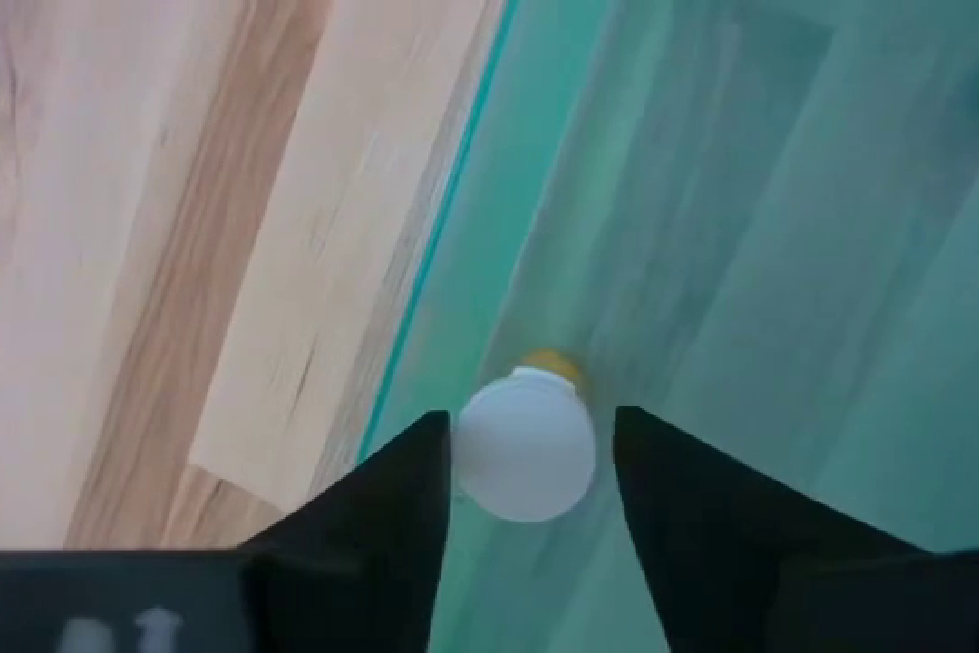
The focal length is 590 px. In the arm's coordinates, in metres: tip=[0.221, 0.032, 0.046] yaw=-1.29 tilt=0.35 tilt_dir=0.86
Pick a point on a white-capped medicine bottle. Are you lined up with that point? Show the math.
White-capped medicine bottle: at (523, 441)
Spot straight below the gripper: (530, 431)
Gap right in the image ≈ -0.002 m
Gap up in the image ≈ -0.002 m
Image right, in the arm's axes = (cos(yaw), sin(yaw)) = (cos(-1.29), sin(-1.29)) = (0.277, -0.961)
Image up, in the arm's axes = (-sin(yaw), cos(yaw)) = (0.961, 0.277)
Move = gap right × image right + gap up × image up = -0.002 × (0.277, -0.961) + (-0.002) × (0.961, 0.277) = (-0.002, 0.001) m
Goal = tip + move = (0.221, 0.032) + (-0.002, 0.001) = (0.219, 0.033) m
Length of the move = √((-0.002)² + 0.001²) = 0.002 m
Lined up (within 0.02 m)? 0.002 < 0.02, so yes
